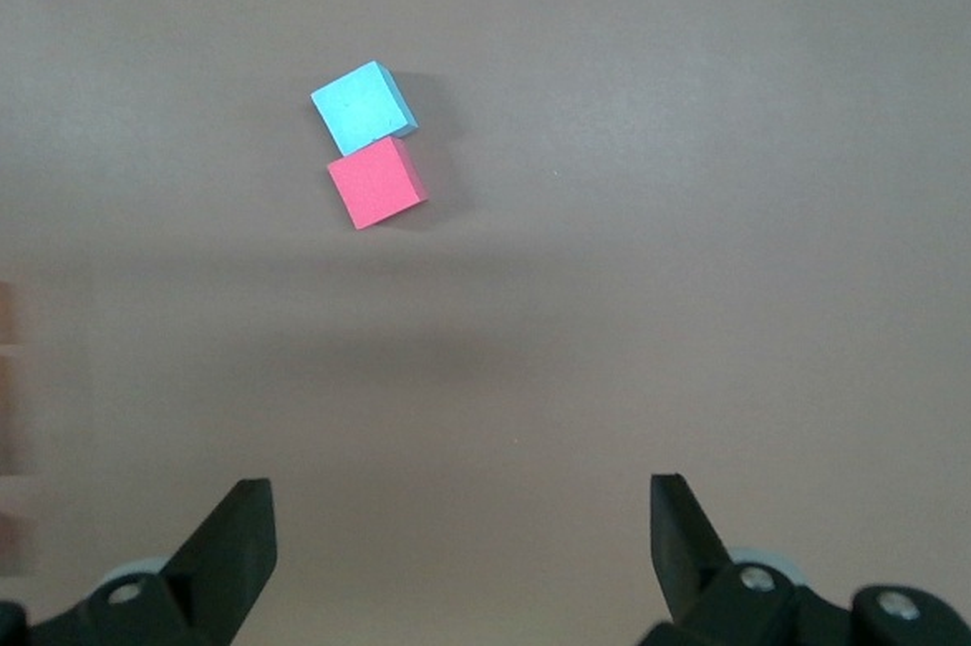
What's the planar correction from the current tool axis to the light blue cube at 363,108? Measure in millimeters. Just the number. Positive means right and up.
-102, +134

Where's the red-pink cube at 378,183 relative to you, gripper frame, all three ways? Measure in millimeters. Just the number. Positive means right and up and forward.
-91, +73, +381

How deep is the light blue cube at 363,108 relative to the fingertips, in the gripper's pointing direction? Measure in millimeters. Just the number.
381

